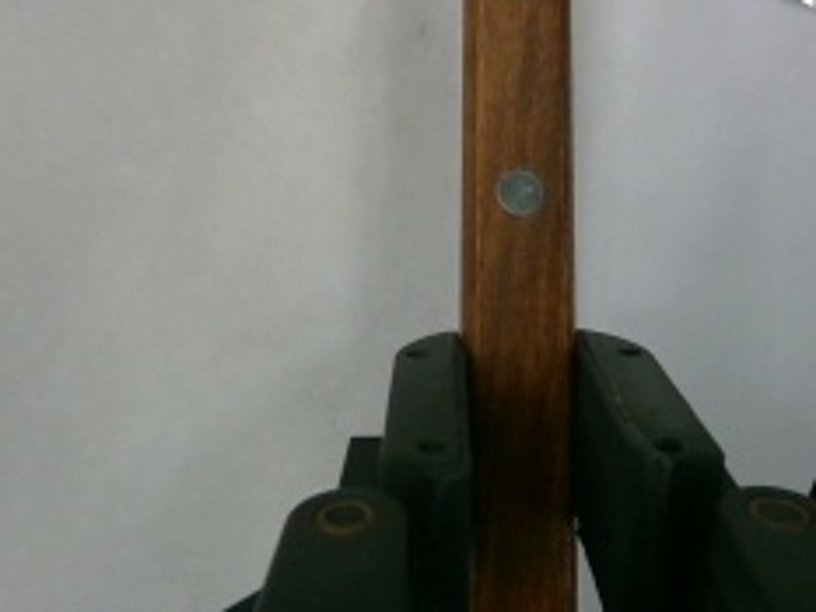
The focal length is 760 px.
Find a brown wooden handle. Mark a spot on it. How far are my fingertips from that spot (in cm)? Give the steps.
Where the fingertips would meet: pixel (524, 386), depth ≈ 11.2 cm
Brown wooden handle: pixel (520, 141), depth ≈ 8.5 cm
Ahead = object depth − fingertip depth = 8.5 − 11.2 = -2.7 cm
Right of the fingertips ≈ -0.3 cm
Down from the fingertips ≈ -2.9 cm
Distance = √(ahead² + right² + down²) = √((-2.7)² + (-0.3)² + (-2.9)²) = 4.0 cm
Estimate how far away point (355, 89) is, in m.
0.122
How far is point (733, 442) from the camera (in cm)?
12.7
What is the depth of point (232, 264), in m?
0.122
